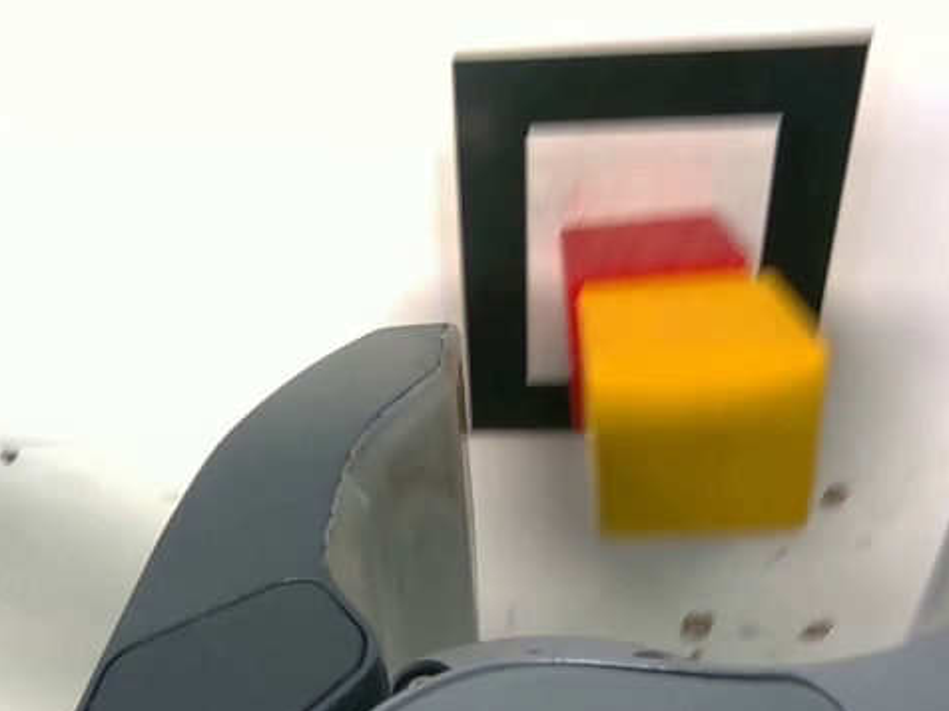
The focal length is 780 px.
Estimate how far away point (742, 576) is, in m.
0.255
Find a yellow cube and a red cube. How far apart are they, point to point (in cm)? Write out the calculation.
Yellow cube: at (702, 403), depth: about 13.4 cm
Red cube: at (646, 255), depth: about 17.7 cm
Gap in the image plane: about 3.4 cm
Depth gap = 17.7 - 13.4 = 4.3 cm
Distance = sqrt(gap in the image plane^2 + depth gap^2) = sqrt(3.4^2 + 4.3^2) = 5.5 cm
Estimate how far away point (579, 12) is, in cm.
18.1
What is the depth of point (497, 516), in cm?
25.1
